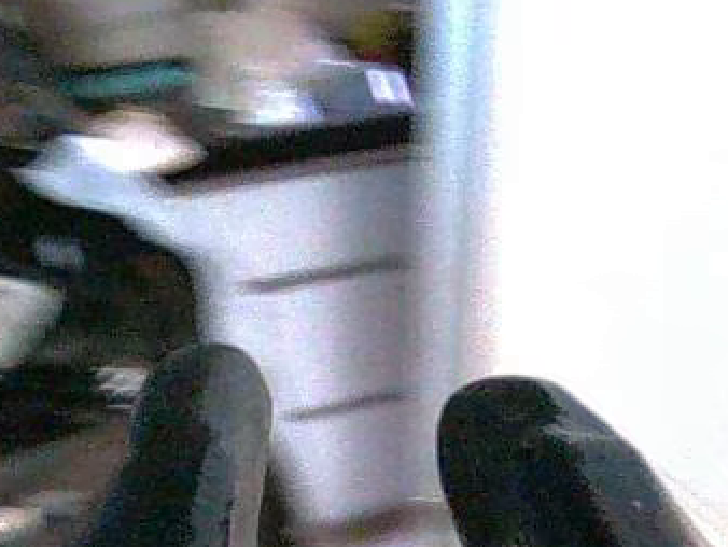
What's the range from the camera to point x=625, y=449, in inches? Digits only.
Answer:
3
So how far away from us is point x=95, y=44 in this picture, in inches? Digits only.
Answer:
33
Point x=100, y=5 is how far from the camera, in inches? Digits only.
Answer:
34
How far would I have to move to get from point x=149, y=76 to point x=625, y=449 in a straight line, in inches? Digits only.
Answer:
33
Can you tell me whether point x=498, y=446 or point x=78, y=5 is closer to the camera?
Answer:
point x=498, y=446
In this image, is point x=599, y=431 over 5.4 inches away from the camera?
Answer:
no
